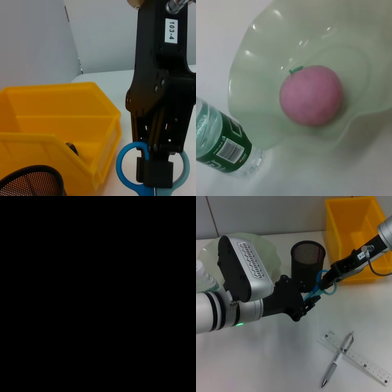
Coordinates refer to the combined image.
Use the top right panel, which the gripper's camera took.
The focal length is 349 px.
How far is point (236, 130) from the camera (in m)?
0.376
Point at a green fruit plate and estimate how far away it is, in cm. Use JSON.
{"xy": [359, 34], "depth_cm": 39.9}
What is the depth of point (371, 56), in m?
0.384
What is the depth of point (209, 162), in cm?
37.1
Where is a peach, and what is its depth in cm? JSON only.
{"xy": [310, 94], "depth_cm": 34.6}
